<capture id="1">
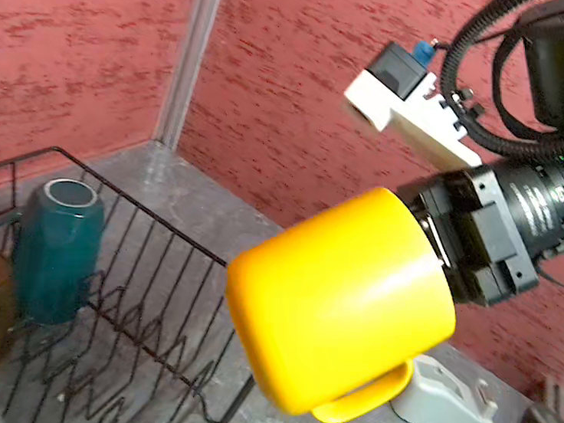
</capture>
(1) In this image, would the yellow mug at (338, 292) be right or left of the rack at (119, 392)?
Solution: right
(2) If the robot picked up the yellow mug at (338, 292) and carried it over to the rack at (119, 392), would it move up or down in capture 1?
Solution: down
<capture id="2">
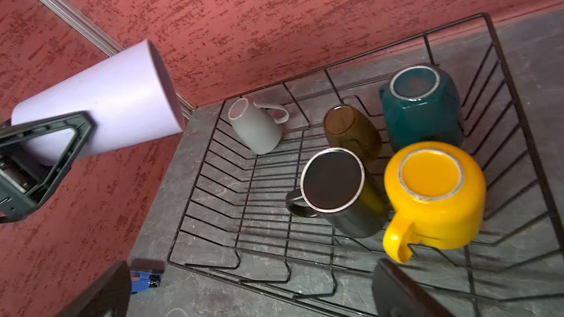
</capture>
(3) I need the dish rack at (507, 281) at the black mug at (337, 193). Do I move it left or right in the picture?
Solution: left
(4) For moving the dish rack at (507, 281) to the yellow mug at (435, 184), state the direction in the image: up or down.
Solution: up
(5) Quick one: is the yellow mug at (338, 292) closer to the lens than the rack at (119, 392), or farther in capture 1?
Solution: closer
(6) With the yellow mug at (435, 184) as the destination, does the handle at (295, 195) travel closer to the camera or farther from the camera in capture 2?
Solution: closer
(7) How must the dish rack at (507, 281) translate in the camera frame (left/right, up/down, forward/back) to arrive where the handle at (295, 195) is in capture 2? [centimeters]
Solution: left: 20.3 cm / up: 6.4 cm / forward: 8.4 cm
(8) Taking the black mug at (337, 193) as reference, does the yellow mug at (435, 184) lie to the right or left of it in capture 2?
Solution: right
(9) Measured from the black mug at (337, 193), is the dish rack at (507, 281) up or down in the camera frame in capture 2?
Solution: down
